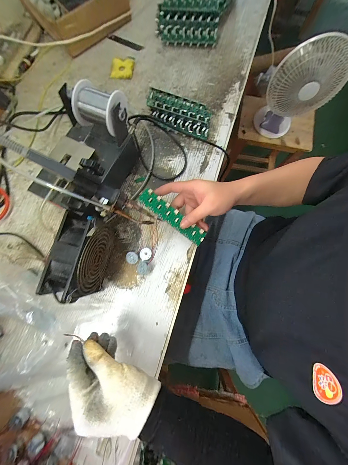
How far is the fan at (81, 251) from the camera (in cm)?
30.3
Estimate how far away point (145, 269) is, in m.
0.34
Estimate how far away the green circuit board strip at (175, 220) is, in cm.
33.3
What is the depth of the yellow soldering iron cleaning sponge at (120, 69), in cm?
46.5
